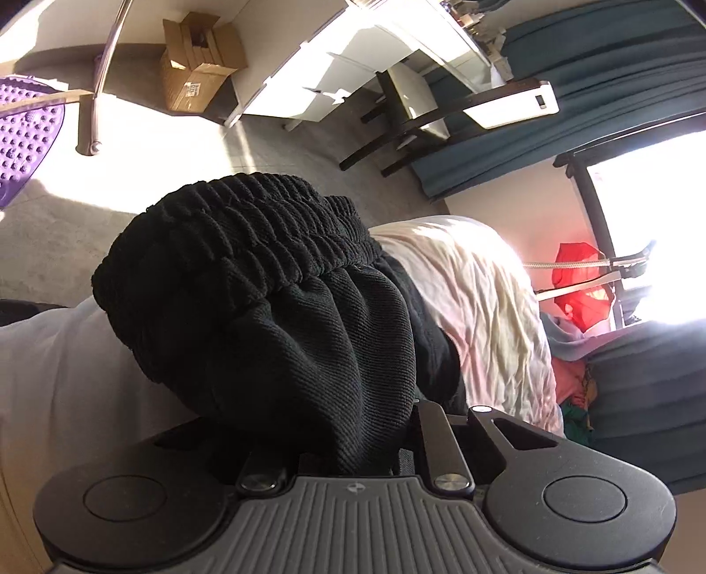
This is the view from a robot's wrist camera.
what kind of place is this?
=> it looks like a sunlit bedroom with a bed, a desk and a chair on a grey floor.
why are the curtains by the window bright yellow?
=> they're not yellow, they're dark blue-grey
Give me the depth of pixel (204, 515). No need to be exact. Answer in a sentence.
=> The depth of pixel (204, 515) is 5cm.
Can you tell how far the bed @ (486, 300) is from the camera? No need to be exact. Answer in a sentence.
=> The distance from the camera to the bed @ (486, 300) is 57cm.
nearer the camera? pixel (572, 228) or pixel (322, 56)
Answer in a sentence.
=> Comparing pixel (572, 228) with pixel (322, 56), the nearer to the camera is pixel (322, 56).
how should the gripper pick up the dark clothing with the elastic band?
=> pinch a fold of the fabric and lift gently
